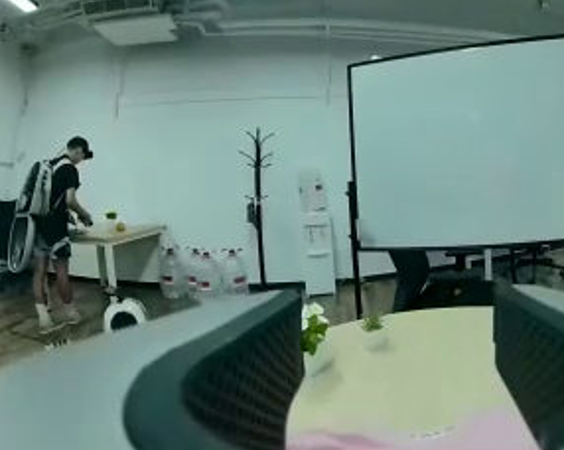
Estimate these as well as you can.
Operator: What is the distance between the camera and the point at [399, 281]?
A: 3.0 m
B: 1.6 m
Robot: B
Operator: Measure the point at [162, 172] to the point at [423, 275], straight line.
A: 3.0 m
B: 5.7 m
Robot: A
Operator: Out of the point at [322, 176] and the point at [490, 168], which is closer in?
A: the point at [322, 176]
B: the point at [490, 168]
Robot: B
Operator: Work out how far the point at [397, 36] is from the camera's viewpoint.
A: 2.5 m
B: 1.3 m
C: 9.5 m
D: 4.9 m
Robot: A
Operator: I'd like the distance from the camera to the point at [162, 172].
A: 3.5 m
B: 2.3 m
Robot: A
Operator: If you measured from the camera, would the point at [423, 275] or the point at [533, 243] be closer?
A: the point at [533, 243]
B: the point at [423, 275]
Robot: A
